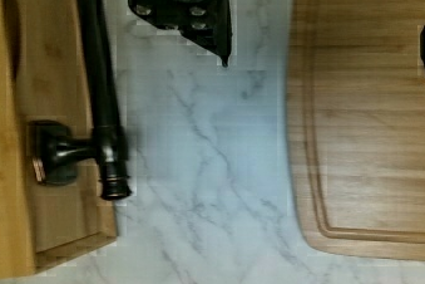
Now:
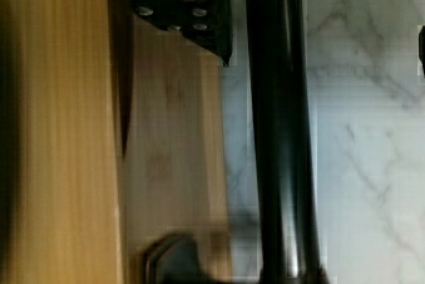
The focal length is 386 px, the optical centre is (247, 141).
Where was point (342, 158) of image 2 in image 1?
[167, 90]
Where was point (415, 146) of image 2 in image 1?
[205, 79]
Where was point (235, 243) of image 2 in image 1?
hidden
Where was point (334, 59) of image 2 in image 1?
[159, 33]
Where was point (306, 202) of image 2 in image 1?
[110, 94]
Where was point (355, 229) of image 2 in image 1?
[176, 130]
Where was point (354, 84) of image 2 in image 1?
[171, 47]
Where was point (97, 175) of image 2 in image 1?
[0, 75]
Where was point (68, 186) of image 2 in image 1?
out of view
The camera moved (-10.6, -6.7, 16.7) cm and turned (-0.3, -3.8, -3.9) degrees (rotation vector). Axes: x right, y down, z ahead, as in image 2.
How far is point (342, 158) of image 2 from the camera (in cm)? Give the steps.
In image 1: (167, 90)
Lens distortion: small
Corrected for the turn = (167, 90) rotated by (0.3, 3.8, 3.9) degrees = (197, 84)
Disparity in x = 197 − 342 = -145 px
Pixels from centre = 197 − 247 = -50 px
Depth = (focal length × move right − pixels from centre × move ahead) ÷ disparity = (386 × (-10.6) − (-50) × 16.7) ÷ (-145) = (-4091.6 − (-835)) ÷ (-145) = -3256.6 ÷ (-145) = 22.5 cm
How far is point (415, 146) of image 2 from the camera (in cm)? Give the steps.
In image 1: (205, 79)
Lens distortion: small
Corrected for the turn = (205, 79) rotated by (0.3, 3.8, 3.9) degrees = (235, 75)
Disparity in x = 235 − 415 = -180 px
Pixels from centre = 235 − 247 = -12 px
Depth = (focal length × move right − pixels from centre × move ahead) ÷ disparity = (386 × (-10.6) − (-12) × 16.7) ÷ (-180) = (-4091.6 − (-200.4)) ÷ (-180) = -3891.2 ÷ (-180) = 21.6 cm
